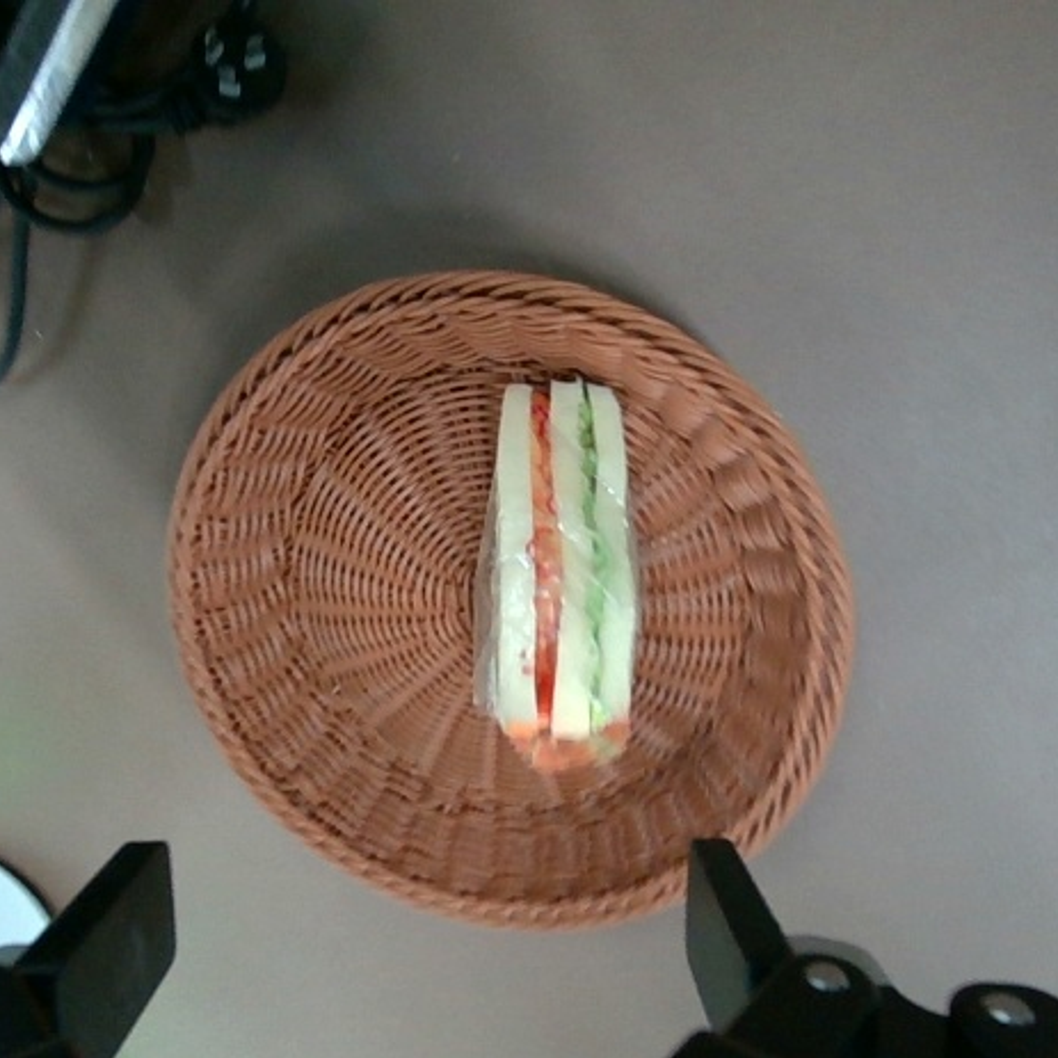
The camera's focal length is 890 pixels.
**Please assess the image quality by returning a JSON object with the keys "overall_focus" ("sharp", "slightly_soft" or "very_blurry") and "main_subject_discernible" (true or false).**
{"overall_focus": "slightly_soft", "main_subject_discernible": true}

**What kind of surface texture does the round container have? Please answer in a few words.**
A woven, wicker-like texture

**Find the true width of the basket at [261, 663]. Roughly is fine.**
286 mm

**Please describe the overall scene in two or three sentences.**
A round, reddish-brown woven basket rests on a plain greyish surface and holds a single wrapped sandwich with red and green fillings. Black cables and a plug are visible in the upper left corner. Two dark gripper fingers extend into view along the lower edge.

